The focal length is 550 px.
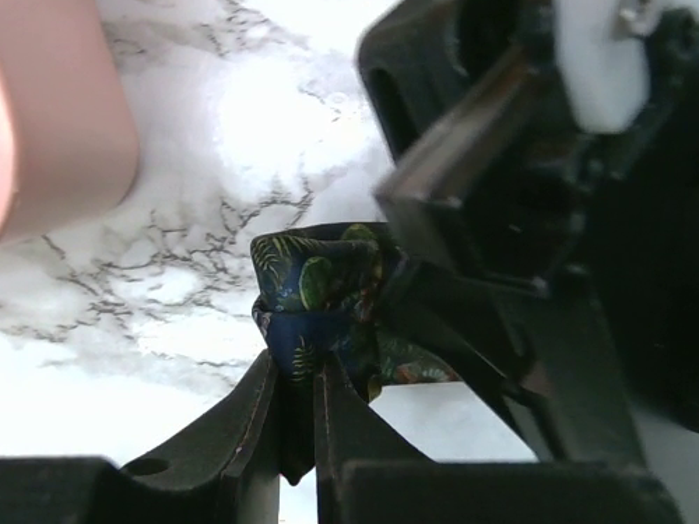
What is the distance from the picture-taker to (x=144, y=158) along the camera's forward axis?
18.2 centimetres

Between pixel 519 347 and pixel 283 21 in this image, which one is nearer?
pixel 519 347

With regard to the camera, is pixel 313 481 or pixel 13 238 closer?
pixel 13 238

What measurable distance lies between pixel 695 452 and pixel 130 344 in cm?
17.2

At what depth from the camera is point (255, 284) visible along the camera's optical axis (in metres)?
0.19

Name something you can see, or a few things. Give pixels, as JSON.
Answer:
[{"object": "tie", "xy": [320, 275]}]

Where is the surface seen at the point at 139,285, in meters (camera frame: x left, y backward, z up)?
(0.074, -0.189, -0.008)

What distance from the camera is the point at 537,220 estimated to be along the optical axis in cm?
5.0

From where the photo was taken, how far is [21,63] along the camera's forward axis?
10.9 centimetres

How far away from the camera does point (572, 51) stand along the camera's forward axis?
5.0cm

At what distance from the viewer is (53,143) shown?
0.377ft

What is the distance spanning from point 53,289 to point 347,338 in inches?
4.63

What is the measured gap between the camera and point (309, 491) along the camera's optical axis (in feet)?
0.65

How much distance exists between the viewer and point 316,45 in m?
0.17

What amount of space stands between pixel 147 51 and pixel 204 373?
11.0cm

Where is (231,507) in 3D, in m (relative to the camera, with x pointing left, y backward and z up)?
(0.014, -0.064, -0.030)

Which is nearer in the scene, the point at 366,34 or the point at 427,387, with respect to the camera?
the point at 366,34

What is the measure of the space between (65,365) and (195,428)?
13.1cm
